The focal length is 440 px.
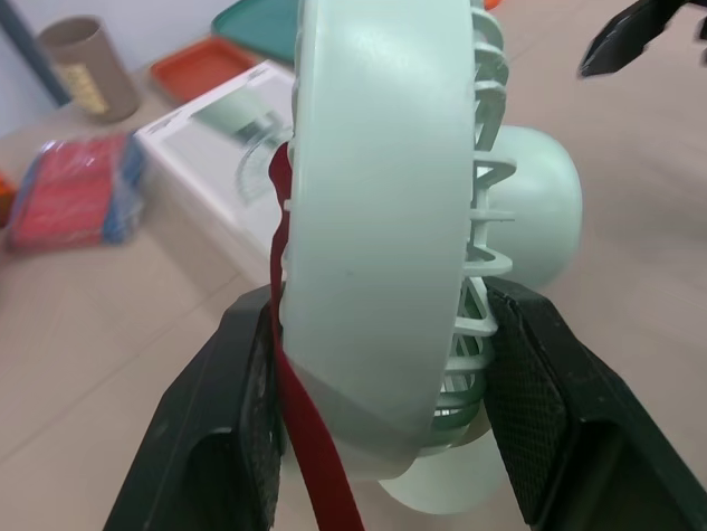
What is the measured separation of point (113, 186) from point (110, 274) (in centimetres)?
8.9

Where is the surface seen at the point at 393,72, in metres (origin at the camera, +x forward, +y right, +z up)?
(0.063, 0.006, 0.028)

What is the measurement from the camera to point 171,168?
0.35 metres

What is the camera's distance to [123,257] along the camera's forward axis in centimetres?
40.9

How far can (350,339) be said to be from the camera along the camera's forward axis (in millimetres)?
64

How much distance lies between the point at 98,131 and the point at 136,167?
12.0 centimetres

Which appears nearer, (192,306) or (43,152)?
(192,306)

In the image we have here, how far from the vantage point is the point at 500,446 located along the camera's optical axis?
7.6cm

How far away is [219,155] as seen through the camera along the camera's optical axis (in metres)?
0.35

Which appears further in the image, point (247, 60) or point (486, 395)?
point (247, 60)

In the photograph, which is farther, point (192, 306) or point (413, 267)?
point (192, 306)

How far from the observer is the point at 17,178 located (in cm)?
47.3

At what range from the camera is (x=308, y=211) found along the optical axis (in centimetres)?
6.1

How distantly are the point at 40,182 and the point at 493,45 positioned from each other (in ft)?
1.64

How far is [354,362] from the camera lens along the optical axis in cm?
6.5

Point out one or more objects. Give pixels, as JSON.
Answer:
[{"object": "red strap", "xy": [304, 422]}]

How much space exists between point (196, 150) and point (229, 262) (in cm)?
10.1

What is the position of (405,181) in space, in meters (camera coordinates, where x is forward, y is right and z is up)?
(0.062, 0.007, 0.012)
